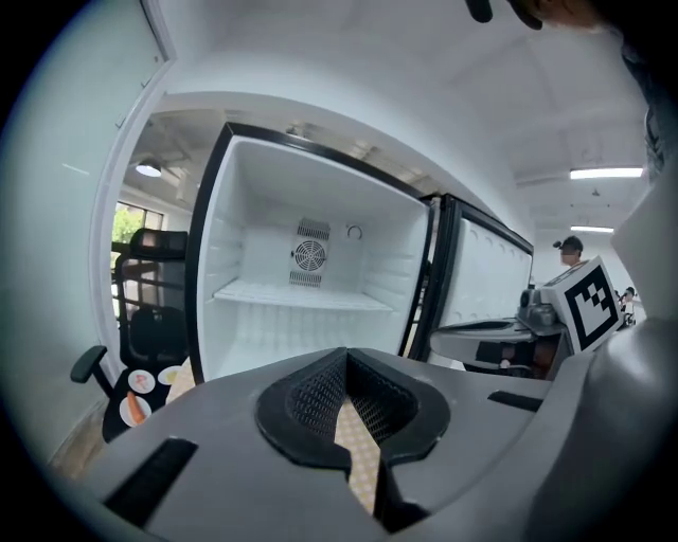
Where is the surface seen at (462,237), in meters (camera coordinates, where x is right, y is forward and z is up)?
(0.233, 0.269, 0.063)

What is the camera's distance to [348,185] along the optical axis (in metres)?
0.274

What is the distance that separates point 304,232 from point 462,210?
0.373 metres

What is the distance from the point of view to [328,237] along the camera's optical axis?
44.6cm

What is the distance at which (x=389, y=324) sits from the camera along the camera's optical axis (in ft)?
1.156

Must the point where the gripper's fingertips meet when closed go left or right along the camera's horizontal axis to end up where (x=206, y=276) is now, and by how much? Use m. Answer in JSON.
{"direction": "left", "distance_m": 0.199}

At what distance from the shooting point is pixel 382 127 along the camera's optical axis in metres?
1.021

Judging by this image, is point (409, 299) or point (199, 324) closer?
point (199, 324)

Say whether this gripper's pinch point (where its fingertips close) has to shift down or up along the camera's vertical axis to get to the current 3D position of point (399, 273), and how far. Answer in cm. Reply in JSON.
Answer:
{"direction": "up", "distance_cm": 4.5}

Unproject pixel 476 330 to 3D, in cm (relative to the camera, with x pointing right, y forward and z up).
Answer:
(13.0, 12.5, -6.0)

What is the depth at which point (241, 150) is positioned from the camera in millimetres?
179

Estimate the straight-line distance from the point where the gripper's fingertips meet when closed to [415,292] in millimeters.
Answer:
252

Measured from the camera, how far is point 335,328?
49.0 cm

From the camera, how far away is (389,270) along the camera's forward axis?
383 millimetres

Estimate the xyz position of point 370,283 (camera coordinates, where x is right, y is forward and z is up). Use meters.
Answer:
(0.077, 0.452, -0.038)

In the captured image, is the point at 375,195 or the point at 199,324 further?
the point at 375,195

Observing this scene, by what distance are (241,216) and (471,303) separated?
52.8 centimetres

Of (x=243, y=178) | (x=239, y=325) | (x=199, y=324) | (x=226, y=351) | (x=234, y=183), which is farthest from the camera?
(x=239, y=325)

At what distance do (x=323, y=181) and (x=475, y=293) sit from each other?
39.2 cm

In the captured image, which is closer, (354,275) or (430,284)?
(430,284)

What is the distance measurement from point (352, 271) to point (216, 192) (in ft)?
1.274

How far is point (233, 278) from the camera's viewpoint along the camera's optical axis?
1.027 feet

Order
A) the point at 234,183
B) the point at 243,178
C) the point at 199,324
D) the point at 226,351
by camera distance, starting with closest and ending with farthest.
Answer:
the point at 199,324 → the point at 234,183 → the point at 243,178 → the point at 226,351

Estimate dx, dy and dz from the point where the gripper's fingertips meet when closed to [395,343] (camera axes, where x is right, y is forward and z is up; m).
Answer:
(0.108, 0.217, -0.110)

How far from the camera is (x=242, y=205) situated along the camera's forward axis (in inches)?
10.92

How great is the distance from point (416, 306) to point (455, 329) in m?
0.183

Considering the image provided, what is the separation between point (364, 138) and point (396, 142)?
0.894 ft
